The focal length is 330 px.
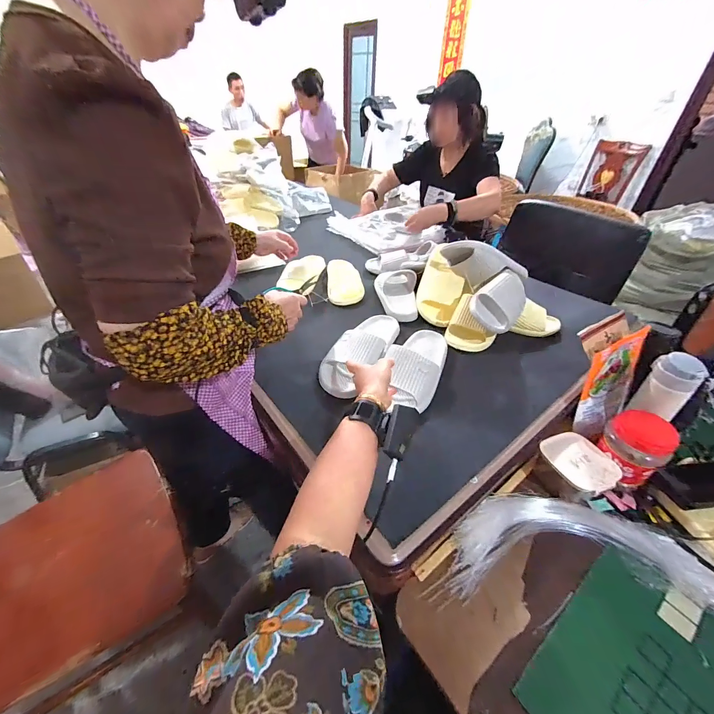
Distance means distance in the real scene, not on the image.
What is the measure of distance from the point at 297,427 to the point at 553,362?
65.4cm

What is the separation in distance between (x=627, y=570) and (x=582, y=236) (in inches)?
44.52

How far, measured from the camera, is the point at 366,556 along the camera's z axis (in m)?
0.450

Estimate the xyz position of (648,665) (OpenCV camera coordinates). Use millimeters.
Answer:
(374, 396, 421)

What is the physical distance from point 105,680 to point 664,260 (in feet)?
9.750

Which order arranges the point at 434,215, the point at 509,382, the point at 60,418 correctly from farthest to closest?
the point at 434,215 > the point at 60,418 > the point at 509,382

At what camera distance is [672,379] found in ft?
1.842

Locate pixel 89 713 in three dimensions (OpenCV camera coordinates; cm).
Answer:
(-69.3, 92.4, 84.9)

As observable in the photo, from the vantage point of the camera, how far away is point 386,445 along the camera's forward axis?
42.8 centimetres

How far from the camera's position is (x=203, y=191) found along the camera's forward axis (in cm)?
47.2

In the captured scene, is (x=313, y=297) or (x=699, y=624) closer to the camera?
(x=699, y=624)

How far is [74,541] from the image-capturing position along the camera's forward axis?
2.841ft

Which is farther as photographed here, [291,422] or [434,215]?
[434,215]

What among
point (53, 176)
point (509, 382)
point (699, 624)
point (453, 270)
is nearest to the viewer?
point (53, 176)

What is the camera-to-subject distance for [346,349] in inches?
26.17

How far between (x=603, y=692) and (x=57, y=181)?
0.828 meters

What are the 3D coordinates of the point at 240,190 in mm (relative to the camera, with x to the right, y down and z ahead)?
(-469, -669, 1318)

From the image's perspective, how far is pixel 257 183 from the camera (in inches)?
52.47

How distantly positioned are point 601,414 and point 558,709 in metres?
0.481

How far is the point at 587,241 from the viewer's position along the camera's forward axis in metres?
1.198

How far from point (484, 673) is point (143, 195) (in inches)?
26.77

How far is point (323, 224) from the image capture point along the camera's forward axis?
1.413 meters

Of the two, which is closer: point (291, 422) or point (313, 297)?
point (291, 422)
